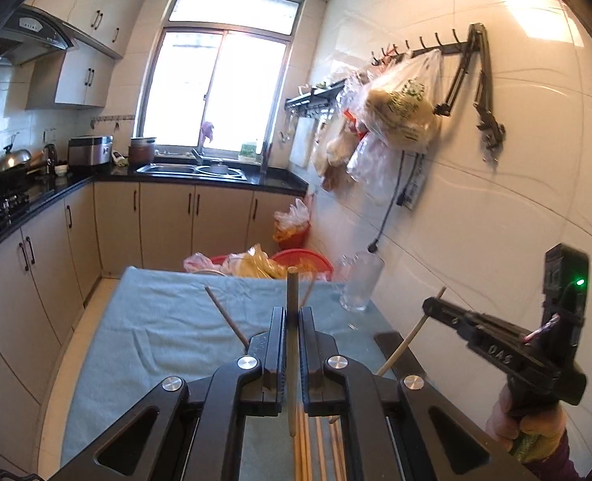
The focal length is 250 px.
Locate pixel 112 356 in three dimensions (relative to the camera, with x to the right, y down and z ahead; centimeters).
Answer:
(-32.8, 20.4, 30.8)

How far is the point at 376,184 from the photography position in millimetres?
795

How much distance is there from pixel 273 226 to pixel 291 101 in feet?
3.198

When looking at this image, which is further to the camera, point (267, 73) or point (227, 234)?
point (267, 73)

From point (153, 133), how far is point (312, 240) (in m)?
1.596

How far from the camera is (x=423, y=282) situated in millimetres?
644

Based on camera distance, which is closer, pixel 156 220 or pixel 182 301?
pixel 182 301

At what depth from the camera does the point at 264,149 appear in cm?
189.8

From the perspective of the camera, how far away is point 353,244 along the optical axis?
1.024 metres

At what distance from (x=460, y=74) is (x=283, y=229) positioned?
117.5 centimetres

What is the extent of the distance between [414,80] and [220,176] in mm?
1262

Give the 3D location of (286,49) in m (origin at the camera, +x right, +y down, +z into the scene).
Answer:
(-0.072, -1.635, 1.619)

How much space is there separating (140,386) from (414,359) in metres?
0.569

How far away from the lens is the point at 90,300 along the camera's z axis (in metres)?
1.157

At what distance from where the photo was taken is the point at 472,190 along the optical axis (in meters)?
0.498

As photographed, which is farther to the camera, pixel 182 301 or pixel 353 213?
pixel 353 213

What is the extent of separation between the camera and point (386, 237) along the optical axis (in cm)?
82.7

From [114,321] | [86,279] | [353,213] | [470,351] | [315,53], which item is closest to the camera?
[114,321]

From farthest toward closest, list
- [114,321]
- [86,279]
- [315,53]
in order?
[315,53]
[86,279]
[114,321]

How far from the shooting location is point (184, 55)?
144.6 cm

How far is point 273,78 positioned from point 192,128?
2.618ft

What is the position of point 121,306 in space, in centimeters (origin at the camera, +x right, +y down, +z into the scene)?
(-38.5, 14.0, 42.3)

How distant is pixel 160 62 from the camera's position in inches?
55.21
